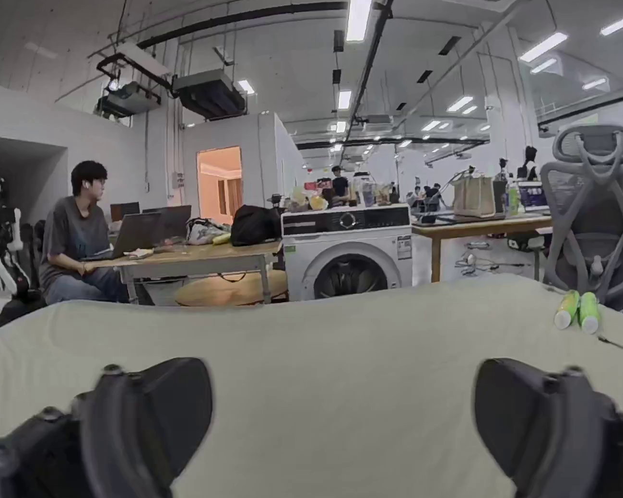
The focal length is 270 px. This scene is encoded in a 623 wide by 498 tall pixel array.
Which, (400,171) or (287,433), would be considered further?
(400,171)

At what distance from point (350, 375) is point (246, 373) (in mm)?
200

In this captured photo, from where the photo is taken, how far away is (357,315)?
2.432 feet

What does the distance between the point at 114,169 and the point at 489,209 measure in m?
6.104

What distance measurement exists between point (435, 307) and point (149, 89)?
6.393 meters

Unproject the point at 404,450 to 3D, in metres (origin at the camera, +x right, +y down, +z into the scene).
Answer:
(0.108, 0.256, 0.269)

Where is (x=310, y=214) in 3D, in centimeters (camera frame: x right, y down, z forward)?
(-0.7, -15.1, 119.2)

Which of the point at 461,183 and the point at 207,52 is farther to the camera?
the point at 207,52

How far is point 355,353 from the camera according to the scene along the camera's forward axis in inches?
21.15

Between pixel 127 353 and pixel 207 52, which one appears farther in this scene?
pixel 207 52

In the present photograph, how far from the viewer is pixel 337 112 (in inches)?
298.53

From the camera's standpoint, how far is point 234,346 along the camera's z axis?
2.014 ft

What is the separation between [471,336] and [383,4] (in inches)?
172.53

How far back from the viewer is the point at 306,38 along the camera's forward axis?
17.810 feet

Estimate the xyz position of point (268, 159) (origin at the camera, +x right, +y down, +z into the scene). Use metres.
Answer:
(-1.012, -2.024, 5.959)

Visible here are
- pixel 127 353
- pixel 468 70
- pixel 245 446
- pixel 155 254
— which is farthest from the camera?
pixel 468 70

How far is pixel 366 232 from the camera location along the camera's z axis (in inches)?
46.37

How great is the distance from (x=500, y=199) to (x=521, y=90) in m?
5.960

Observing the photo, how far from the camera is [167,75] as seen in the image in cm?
446.8

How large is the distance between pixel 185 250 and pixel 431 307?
1011mm

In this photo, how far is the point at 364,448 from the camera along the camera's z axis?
0.938 feet

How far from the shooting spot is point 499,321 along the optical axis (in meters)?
0.536

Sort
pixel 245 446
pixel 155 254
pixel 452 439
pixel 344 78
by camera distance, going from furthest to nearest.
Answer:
pixel 344 78 → pixel 155 254 → pixel 245 446 → pixel 452 439
